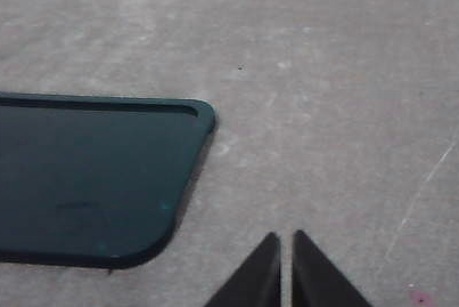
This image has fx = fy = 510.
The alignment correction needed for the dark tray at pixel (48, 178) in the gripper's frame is 15cm to the left and 8cm down.
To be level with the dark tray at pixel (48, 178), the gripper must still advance 19cm.
